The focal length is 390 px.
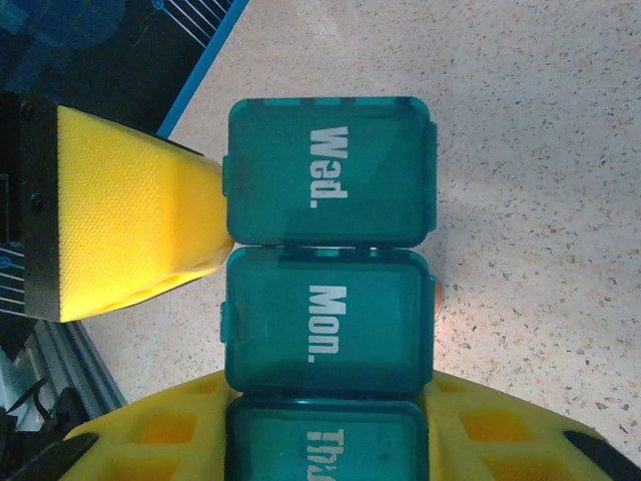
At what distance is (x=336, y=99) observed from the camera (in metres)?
0.075

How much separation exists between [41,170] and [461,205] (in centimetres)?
24.7

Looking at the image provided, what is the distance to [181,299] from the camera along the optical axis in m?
0.430

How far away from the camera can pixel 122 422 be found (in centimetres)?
6.6

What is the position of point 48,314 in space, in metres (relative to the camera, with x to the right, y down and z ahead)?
(-0.073, 0.019, 0.104)

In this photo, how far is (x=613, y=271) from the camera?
211 mm

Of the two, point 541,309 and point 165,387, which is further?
point 165,387

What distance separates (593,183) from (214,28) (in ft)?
2.206

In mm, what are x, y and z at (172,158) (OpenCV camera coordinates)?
(-33, -19, 86)

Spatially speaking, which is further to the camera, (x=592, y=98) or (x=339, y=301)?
(x=592, y=98)

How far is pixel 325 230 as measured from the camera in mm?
74

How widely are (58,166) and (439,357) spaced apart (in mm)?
224

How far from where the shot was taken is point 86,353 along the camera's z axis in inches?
19.92

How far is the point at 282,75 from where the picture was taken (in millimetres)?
483

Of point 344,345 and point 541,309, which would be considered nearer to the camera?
point 344,345

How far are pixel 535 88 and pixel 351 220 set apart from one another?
275 mm

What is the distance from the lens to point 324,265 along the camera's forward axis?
0.074 metres
